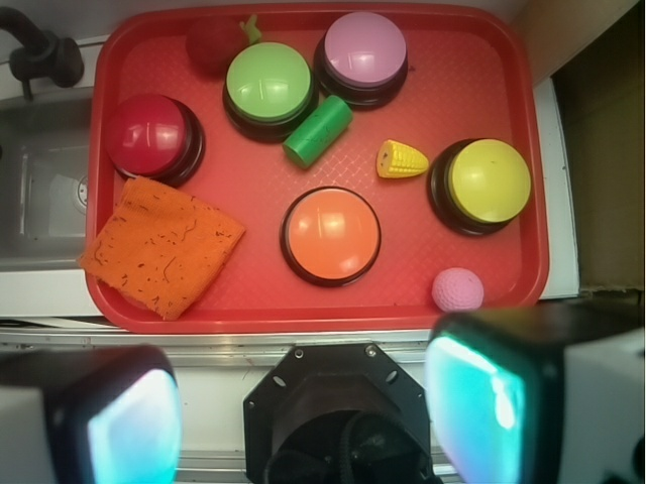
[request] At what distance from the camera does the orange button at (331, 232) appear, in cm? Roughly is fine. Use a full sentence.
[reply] Measured from the camera, the orange button at (331, 232) is 27cm away.
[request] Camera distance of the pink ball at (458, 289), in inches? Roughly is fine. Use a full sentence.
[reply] Relative to the camera, the pink ball at (458, 289) sits at a depth of 10in.
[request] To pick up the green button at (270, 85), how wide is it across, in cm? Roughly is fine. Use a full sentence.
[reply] The width across the green button at (270, 85) works out to 7cm.
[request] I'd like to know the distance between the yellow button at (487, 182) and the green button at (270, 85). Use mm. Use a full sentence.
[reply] Going straight from the yellow button at (487, 182) to the green button at (270, 85) covers 197mm.
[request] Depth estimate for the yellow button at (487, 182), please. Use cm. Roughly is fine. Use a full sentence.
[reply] The estimated depth of the yellow button at (487, 182) from the camera is 27cm.
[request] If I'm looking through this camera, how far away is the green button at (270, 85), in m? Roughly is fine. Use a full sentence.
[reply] The estimated depth of the green button at (270, 85) from the camera is 0.27m.
